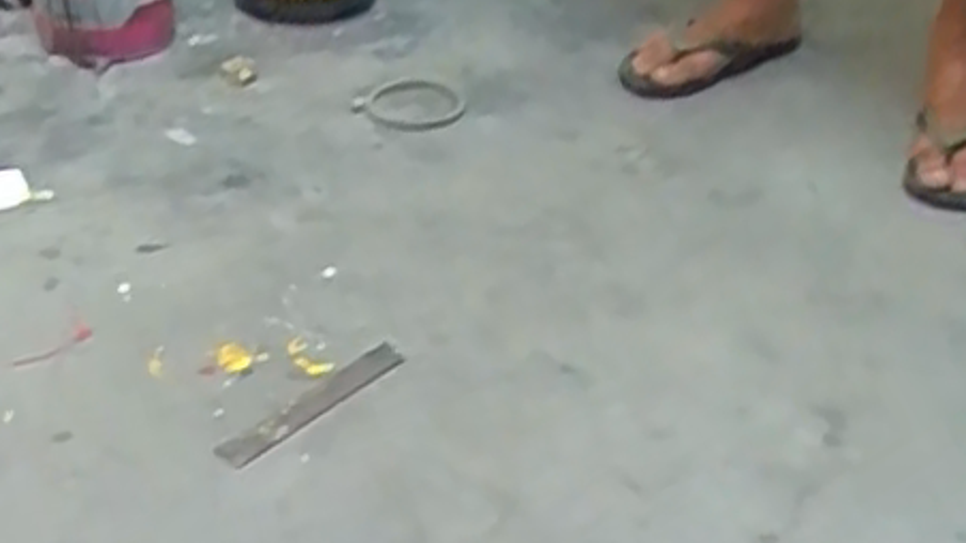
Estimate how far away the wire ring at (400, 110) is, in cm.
136.4
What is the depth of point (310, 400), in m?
0.956
